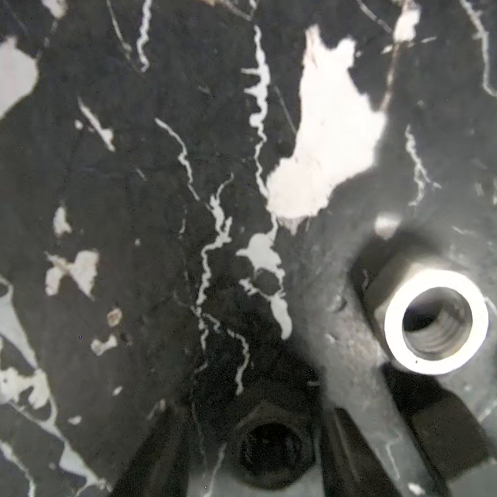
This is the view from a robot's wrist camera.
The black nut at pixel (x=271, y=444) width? roughly 19 millimetres
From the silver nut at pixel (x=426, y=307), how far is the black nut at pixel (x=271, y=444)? roughly 50 millimetres
